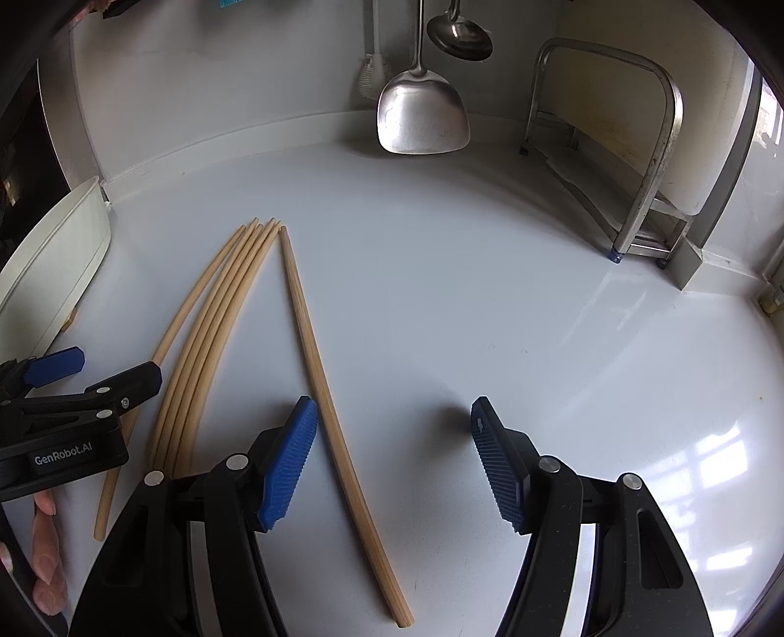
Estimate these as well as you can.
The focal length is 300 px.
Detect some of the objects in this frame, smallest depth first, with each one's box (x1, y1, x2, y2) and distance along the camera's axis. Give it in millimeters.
1. wooden chopstick: [280, 226, 415, 628], 79 mm
2. wooden chopstick: [147, 219, 260, 470], 108 mm
3. metal ladle: [377, 0, 470, 154], 234 mm

